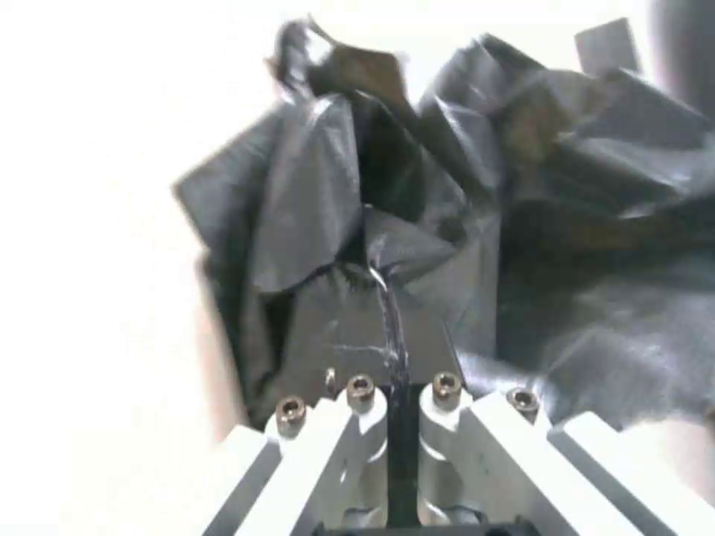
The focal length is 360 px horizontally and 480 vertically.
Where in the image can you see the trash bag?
(403, 245)

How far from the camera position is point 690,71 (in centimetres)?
54.8

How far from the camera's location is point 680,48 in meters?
0.55

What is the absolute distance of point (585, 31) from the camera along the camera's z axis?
0.46m

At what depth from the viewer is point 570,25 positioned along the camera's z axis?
1.449 feet
